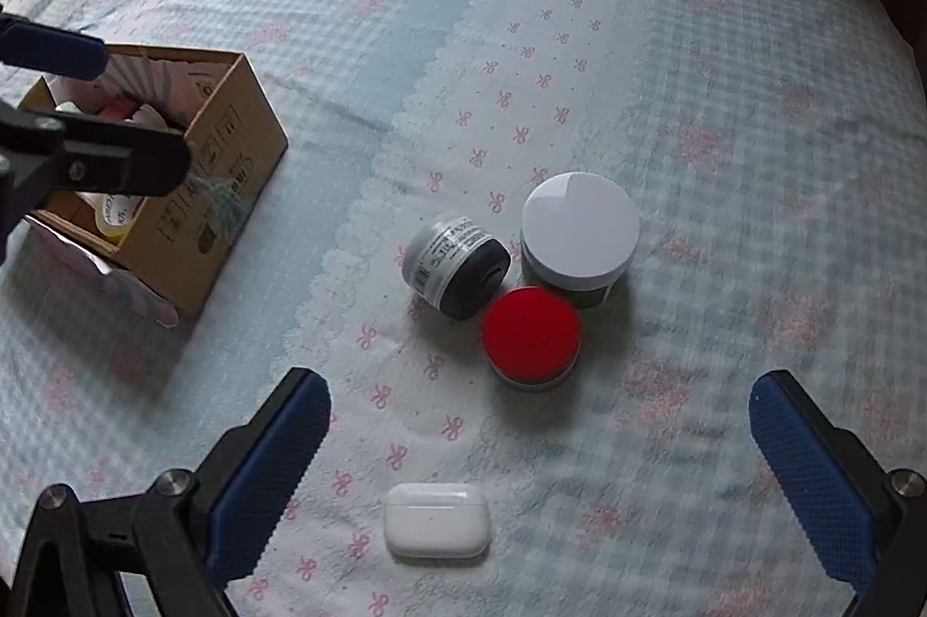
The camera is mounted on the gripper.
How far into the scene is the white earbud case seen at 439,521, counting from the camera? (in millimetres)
About 235 mm.
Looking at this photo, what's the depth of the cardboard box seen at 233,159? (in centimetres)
About 31.0 cm.
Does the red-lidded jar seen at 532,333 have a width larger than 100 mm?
No.
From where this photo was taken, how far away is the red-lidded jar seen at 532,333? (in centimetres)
About 26.6 cm.
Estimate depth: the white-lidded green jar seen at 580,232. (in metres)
About 0.280 m.
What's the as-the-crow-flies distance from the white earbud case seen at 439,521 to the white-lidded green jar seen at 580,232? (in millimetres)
About 180 mm.
